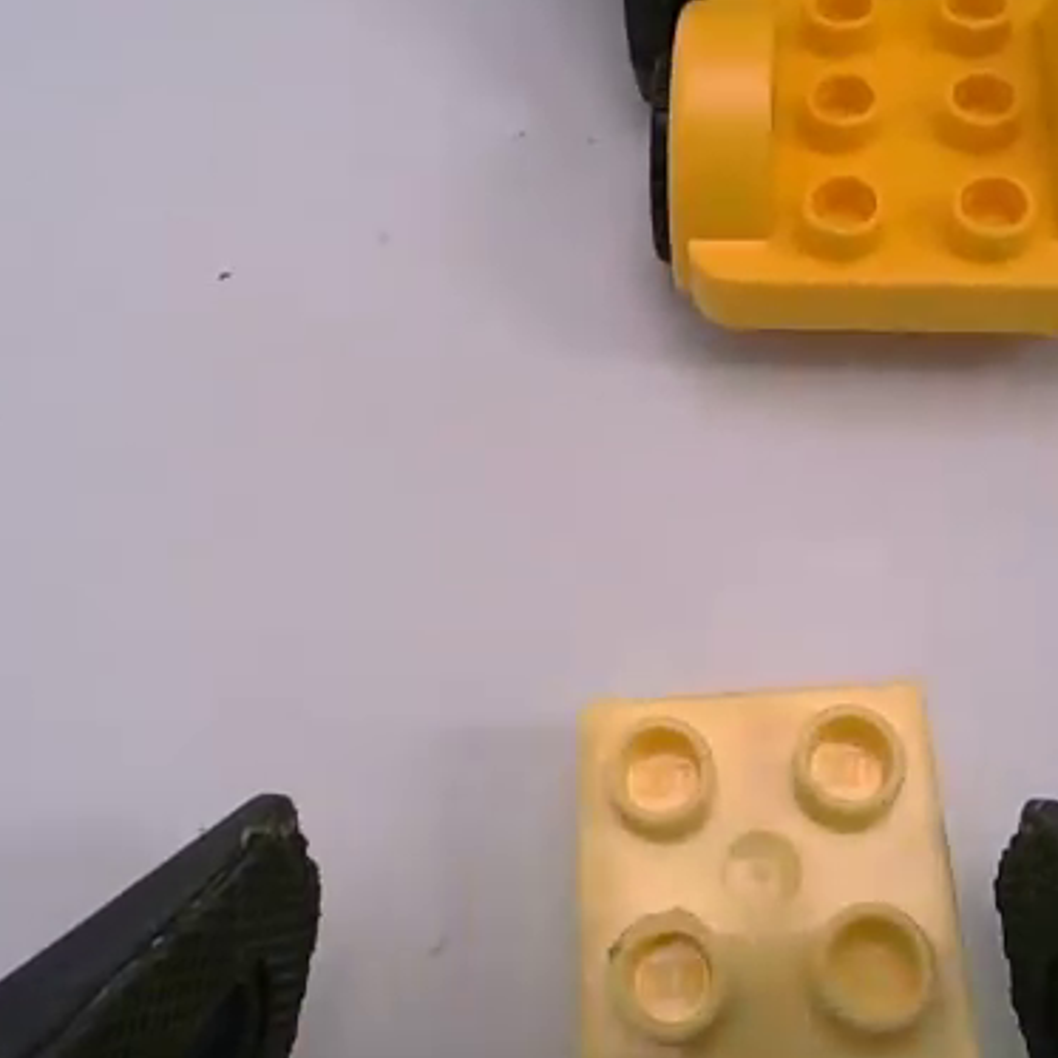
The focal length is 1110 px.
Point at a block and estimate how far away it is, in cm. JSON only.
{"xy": [770, 1048], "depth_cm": 8.6}
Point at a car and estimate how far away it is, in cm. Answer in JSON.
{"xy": [911, 140], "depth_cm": 12.9}
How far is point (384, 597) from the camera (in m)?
0.132
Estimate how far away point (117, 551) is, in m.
0.138
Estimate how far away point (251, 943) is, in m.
0.081
